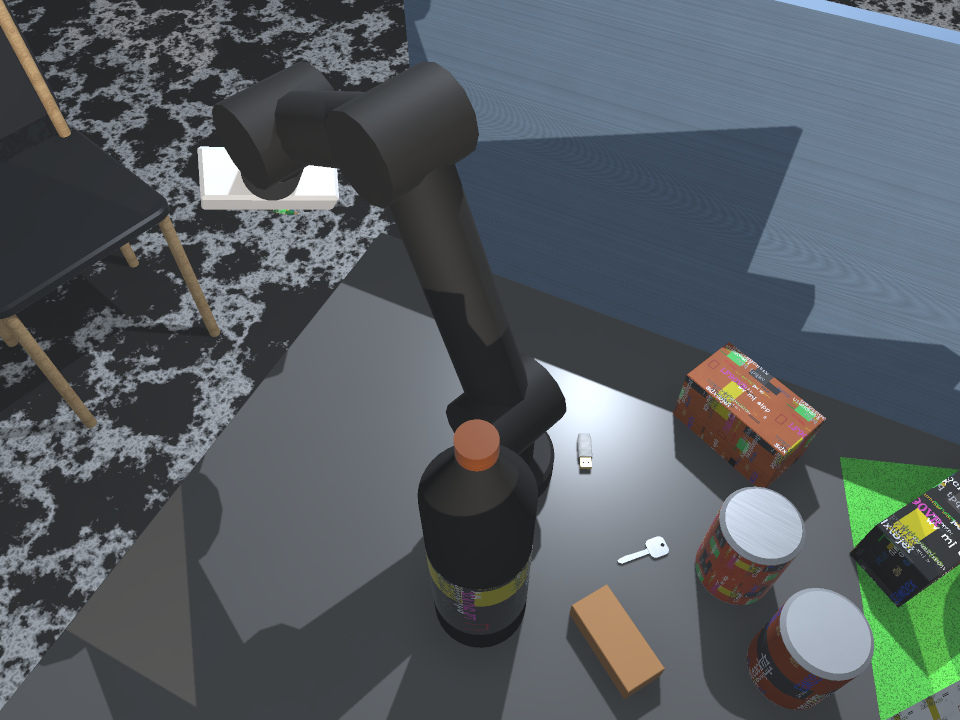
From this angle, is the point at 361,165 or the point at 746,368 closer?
the point at 361,165

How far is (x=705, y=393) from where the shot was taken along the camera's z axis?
0.818 meters

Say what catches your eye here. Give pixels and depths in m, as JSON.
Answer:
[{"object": "key", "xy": [650, 549], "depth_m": 0.794}, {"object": "box", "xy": [746, 415], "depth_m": 0.797}]

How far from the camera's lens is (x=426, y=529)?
574mm

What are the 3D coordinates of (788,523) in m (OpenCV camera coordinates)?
(0.270, 0.143, 0.695)

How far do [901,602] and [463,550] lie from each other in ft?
1.523

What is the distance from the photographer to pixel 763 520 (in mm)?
697

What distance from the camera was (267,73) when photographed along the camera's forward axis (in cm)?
282.1

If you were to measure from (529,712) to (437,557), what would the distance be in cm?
21.5

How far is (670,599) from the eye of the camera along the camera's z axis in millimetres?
768

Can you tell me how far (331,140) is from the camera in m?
0.601

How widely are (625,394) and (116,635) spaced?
577 millimetres

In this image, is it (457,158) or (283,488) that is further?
(283,488)

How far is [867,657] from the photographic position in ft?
2.060

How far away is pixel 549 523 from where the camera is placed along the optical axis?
0.815 m

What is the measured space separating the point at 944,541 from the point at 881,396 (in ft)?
1.147

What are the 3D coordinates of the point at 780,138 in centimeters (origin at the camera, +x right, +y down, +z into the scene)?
(31.4, -23.2, 83.1)

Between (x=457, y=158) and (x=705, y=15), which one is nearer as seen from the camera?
(x=457, y=158)
